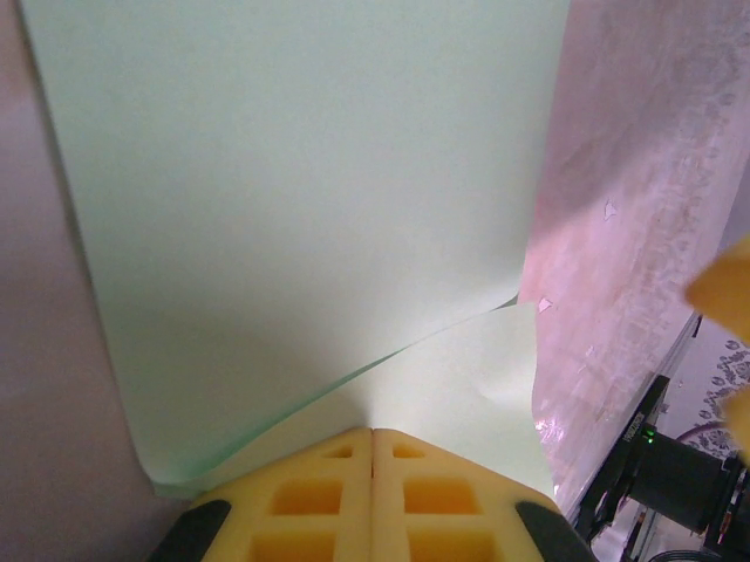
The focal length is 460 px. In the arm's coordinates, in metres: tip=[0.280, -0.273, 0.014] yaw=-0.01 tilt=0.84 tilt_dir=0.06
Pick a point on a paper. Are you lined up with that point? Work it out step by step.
Paper: at (302, 176)
Where the gripper would land, going straight down: (364, 448)
Error right in the picture ≈ -0.013 m
Error up in the picture ≈ 0.057 m
Picture right, in the arm's axes = (cos(yaw), sin(yaw)) = (cos(-0.01), sin(-0.01)) = (1.000, -0.010)
Picture up, in the arm's axes = (-sin(yaw), cos(yaw)) = (0.010, 1.000)
Move = error right × picture right + error up × picture up = -0.013 × (1.000, -0.010) + 0.057 × (0.010, 1.000) = (-0.012, 0.057) m
Target = tip + move = (0.280, -0.273) + (-0.012, 0.057) = (0.268, -0.216) m
Distance to move = √((-0.012)² + 0.057²) = 0.058 m
Lined up (within 0.02 m)? 0.058 ≥ 0.02, so no
